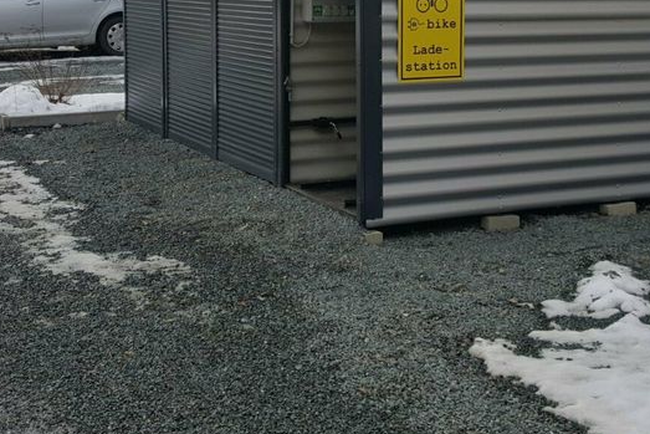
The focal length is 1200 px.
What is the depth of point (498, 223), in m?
7.74
